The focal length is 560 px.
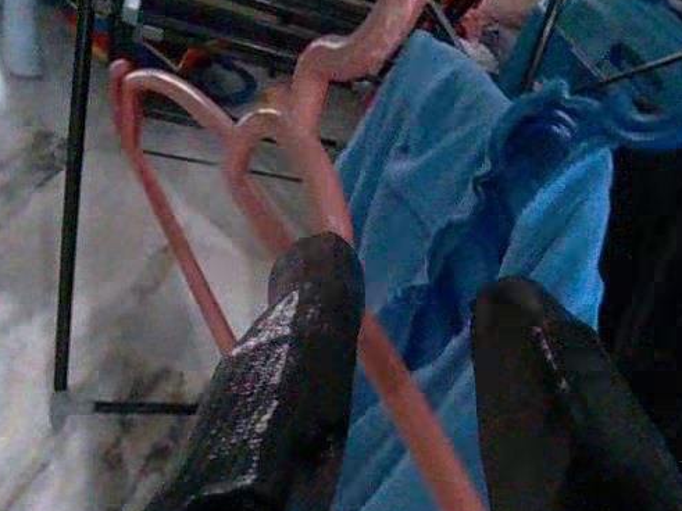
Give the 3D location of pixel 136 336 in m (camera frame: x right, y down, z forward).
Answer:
(-0.318, 0.127, 0.889)

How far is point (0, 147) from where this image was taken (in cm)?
108.9

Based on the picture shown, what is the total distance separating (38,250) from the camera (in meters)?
0.949

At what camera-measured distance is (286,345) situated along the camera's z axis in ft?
0.220

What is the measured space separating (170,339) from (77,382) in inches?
5.80

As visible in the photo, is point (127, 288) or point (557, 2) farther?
point (127, 288)

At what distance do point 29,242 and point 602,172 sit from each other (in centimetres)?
100.2

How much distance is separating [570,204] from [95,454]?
768 mm

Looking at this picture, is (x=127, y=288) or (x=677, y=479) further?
(x=127, y=288)

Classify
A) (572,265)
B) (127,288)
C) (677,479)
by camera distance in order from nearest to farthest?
1. (677,479)
2. (572,265)
3. (127,288)

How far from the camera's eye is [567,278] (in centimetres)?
13.8

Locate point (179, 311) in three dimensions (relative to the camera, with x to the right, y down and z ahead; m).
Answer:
(-0.266, 0.094, 0.942)

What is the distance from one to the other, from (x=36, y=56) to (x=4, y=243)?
49.1 centimetres

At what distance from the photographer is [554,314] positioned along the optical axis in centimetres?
8.2

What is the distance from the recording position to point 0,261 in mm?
915

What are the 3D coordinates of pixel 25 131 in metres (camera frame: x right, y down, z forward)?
(-0.617, -0.243, 1.139)

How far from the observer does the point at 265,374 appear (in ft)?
0.209

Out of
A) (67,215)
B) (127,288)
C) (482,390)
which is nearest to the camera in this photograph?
(482,390)

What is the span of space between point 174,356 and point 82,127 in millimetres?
384

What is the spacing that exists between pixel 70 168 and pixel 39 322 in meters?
0.322

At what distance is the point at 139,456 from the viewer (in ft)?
2.502

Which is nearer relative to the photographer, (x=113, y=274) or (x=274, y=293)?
(x=274, y=293)

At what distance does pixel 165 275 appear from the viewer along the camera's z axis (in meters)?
0.986
